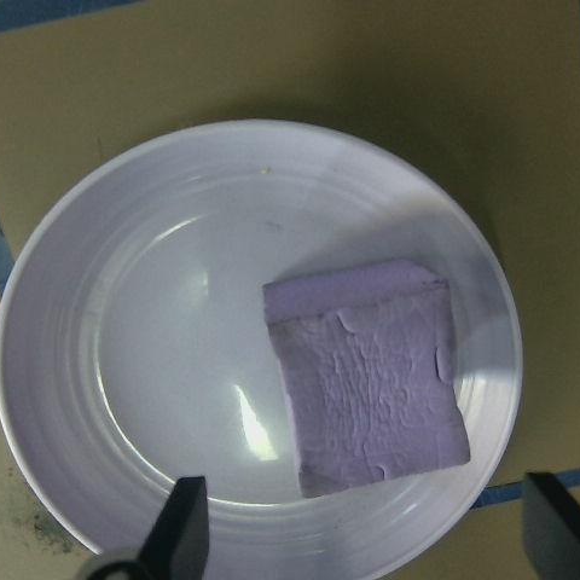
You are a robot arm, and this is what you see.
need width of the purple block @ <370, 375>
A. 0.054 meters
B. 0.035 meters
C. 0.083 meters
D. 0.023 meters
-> A. 0.054 meters
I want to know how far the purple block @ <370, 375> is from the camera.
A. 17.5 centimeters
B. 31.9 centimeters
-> A. 17.5 centimeters
